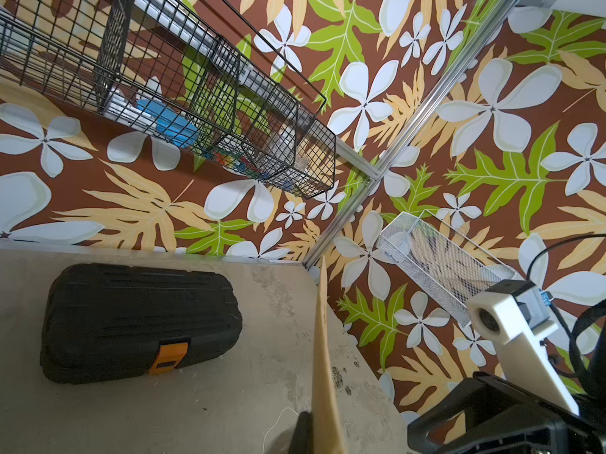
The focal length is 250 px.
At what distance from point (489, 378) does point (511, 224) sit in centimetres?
47.3

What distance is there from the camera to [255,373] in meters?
0.453

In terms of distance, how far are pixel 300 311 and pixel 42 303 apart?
1.520 ft

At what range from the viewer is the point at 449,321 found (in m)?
0.608

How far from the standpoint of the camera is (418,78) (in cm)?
63.7

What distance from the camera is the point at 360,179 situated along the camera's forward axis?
2.590 feet

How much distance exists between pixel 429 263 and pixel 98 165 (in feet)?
2.359

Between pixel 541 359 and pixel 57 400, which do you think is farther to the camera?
pixel 57 400

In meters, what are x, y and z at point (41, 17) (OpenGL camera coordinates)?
(-0.267, 0.202, -0.276)

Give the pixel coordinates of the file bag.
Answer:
(323,353)

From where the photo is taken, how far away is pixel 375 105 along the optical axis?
616mm

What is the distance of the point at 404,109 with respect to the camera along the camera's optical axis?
0.689 meters

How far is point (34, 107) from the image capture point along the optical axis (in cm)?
33.4

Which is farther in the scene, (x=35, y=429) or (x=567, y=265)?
(x=567, y=265)

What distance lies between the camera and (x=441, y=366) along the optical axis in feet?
1.989

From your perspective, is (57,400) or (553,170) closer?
(57,400)

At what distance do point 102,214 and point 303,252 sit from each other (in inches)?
21.82

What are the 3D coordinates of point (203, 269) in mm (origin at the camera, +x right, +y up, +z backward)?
(-213, -85, -564)
